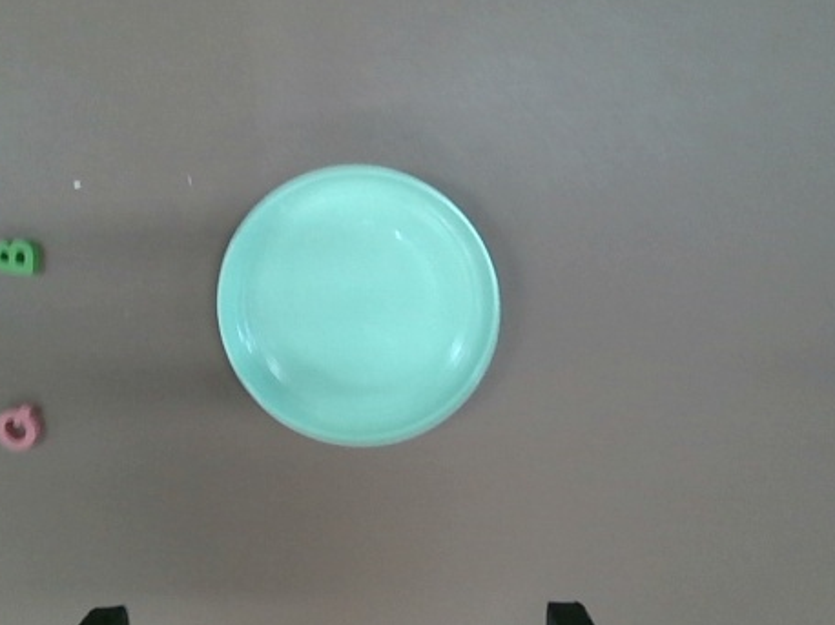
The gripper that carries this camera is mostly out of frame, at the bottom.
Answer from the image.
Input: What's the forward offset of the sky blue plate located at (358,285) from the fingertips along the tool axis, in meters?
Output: 0.359m
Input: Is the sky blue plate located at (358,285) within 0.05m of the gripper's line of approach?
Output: no
